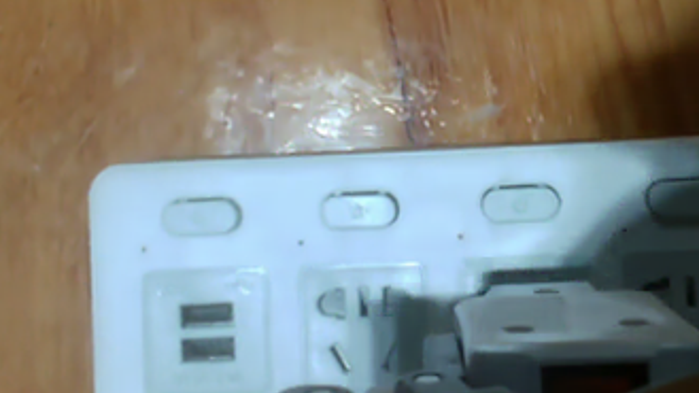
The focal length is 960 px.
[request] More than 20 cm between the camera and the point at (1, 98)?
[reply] yes
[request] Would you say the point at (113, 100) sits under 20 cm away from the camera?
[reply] no
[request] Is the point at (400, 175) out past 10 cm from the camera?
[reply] yes
